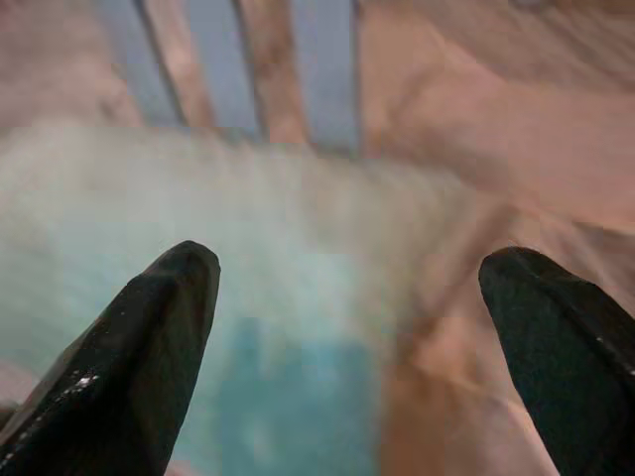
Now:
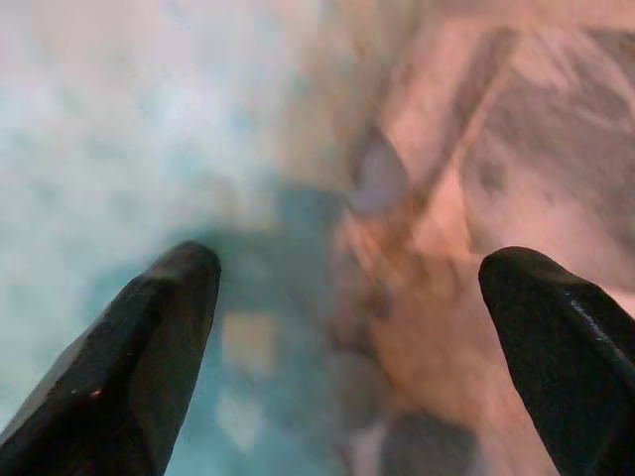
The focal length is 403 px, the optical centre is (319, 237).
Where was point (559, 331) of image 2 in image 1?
on the gripper
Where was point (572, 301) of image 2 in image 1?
on the gripper
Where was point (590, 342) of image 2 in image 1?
on the gripper
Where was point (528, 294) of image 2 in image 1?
on the gripper
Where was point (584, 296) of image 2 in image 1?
on the gripper
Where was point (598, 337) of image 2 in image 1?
on the gripper
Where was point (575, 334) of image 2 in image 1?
on the gripper
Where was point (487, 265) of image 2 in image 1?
on the gripper
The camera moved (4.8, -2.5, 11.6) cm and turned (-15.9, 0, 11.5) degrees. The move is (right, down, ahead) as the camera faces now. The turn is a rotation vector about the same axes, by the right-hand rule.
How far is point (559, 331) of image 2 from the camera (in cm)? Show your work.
Match in image 1: it moves with the camera, so can't triangulate
Depth ≈ 7.1 cm
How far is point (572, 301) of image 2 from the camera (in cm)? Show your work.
Match in image 1: it moves with the camera, so can't triangulate
Depth ≈ 7.0 cm
